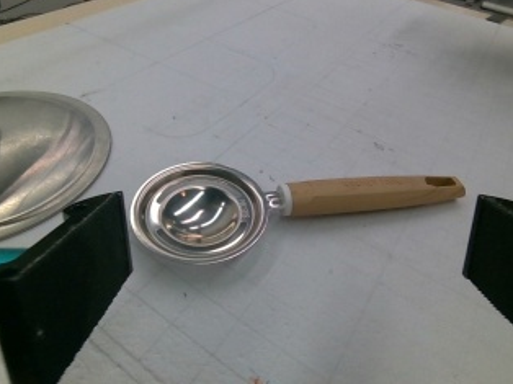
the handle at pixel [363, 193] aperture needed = 0.8 inches
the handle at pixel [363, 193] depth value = 8.2 inches
